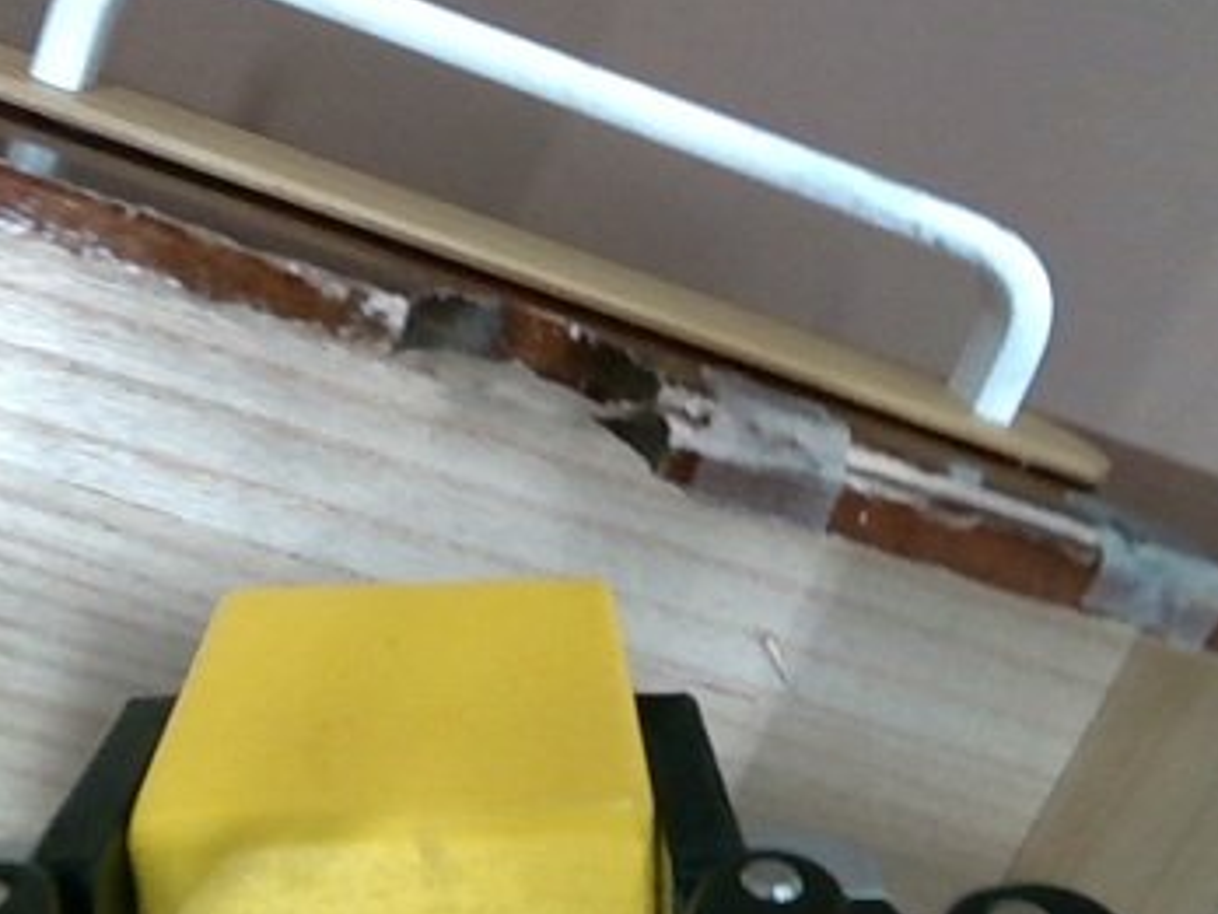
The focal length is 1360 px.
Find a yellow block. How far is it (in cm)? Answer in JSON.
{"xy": [393, 821], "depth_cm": 13.0}
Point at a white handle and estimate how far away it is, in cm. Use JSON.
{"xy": [999, 362], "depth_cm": 21.7}
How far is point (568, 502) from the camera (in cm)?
25.2
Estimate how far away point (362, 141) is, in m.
0.350
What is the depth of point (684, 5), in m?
0.346
